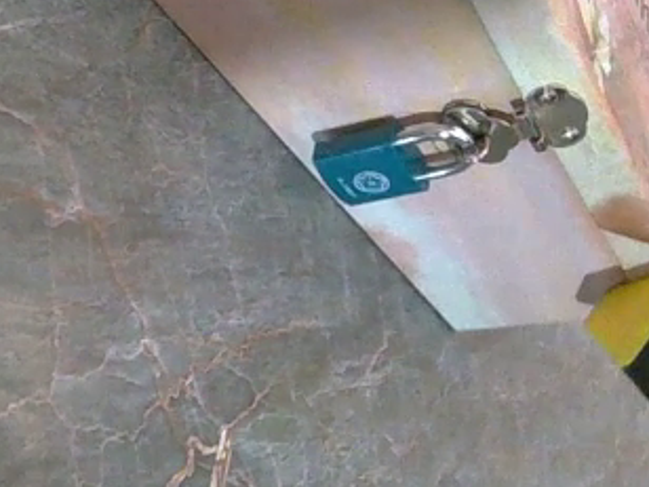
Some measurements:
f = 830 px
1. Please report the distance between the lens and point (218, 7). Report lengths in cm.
Approx. 20.8 cm
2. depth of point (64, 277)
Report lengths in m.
Approx. 0.173 m
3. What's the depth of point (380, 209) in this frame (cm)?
Approx. 26.5 cm
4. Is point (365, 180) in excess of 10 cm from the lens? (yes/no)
Yes
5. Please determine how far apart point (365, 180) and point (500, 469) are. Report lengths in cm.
Approx. 17.1 cm
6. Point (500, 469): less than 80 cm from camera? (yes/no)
Yes
